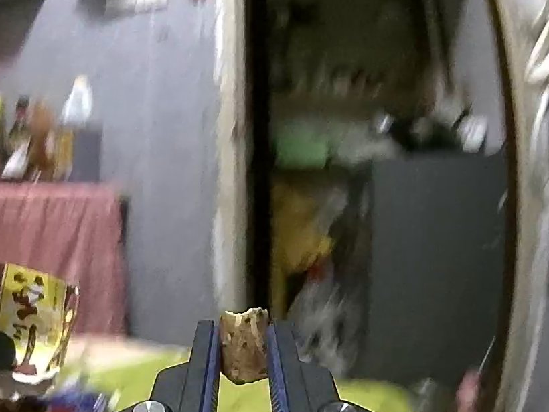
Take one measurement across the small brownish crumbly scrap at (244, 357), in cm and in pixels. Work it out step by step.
True size ≈ 2.2 cm
Opposite edges: (244, 311), (244, 384)
Size in pixels = 384 - 311 = 73 px
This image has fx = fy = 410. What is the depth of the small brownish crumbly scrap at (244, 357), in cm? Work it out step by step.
Depth = focal length * true size / size in pixels = 410 * 2.2 / 73 = 12.4 cm
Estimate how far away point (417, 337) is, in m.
1.160
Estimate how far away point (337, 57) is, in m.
2.033
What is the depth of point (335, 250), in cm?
181.2
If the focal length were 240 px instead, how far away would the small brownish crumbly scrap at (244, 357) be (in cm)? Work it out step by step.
Depth = focal length * true size / size in pixels = 240 * 2.2 / 73 = 7.2 cm
